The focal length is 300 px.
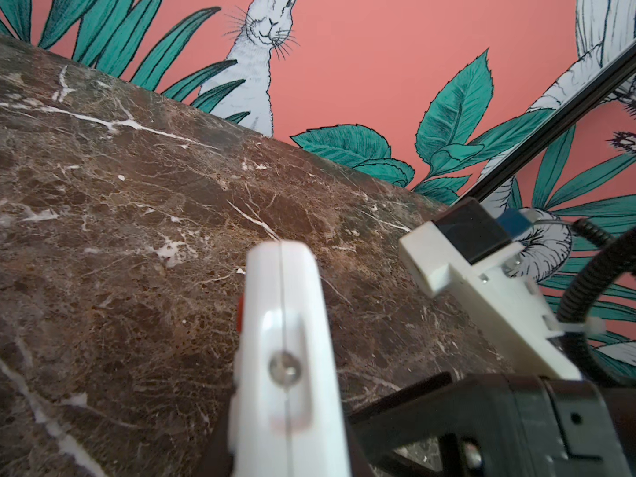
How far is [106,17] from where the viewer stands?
12.29 inches

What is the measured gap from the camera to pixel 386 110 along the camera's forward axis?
0.564 m

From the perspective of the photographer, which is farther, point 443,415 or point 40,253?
point 40,253

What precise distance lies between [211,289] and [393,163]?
21.22 inches

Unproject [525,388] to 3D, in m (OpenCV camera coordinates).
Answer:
(0.063, 0.043, 0.104)

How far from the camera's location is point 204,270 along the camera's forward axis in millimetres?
245

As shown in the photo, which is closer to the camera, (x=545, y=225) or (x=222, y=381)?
(x=222, y=381)

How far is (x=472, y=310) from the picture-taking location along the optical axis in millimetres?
165

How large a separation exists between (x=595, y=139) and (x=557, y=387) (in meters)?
0.793

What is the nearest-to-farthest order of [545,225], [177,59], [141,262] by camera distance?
[141,262] → [177,59] → [545,225]

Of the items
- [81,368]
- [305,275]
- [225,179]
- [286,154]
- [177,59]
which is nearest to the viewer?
[305,275]

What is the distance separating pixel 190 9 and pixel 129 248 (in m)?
0.304

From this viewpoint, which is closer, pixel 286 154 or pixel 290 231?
pixel 290 231

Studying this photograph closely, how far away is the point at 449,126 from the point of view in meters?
0.652

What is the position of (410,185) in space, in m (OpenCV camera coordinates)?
(0.217, -0.124, 0.747)

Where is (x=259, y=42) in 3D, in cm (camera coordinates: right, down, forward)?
(-8.5, -26.0, 39.8)

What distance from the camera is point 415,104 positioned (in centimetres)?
57.7

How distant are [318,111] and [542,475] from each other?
0.501m

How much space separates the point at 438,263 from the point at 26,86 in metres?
0.378

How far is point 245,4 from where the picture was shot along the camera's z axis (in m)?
0.361

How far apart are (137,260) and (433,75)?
0.558 metres

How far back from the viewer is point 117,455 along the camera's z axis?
0.148 meters

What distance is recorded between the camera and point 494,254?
0.160 m
